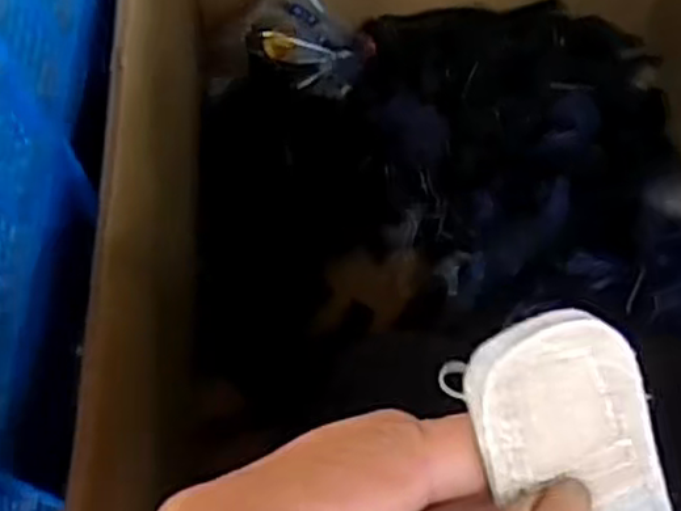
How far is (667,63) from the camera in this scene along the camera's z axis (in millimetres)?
942

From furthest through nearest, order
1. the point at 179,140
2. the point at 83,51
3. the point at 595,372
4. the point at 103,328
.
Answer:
1. the point at 179,140
2. the point at 83,51
3. the point at 103,328
4. the point at 595,372

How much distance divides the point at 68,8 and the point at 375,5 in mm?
425

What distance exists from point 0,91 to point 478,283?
20.01 inches

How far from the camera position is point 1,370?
501mm

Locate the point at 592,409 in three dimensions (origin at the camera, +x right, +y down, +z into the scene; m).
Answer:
(0.049, 0.030, 0.182)

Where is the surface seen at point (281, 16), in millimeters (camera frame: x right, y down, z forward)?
(-56, -226, 892)

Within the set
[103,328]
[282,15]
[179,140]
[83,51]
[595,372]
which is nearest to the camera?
[595,372]

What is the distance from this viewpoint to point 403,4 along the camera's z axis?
0.947m

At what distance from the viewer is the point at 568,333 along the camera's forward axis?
0.176 meters

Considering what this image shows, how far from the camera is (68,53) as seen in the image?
593 millimetres

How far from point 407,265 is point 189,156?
0.226 meters

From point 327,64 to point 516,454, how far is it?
0.752 metres

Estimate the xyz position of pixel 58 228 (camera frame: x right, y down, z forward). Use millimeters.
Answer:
(-173, -16, 575)

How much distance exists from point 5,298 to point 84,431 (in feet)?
0.300

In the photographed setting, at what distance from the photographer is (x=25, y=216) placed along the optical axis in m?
0.527

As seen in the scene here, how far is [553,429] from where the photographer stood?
180mm

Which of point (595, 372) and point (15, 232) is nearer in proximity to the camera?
point (595, 372)

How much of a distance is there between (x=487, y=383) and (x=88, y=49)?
52.6cm

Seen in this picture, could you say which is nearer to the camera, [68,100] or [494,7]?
[68,100]

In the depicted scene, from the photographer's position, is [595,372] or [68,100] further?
[68,100]

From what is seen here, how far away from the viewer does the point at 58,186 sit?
1.876 feet

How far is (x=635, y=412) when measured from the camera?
7.21 inches
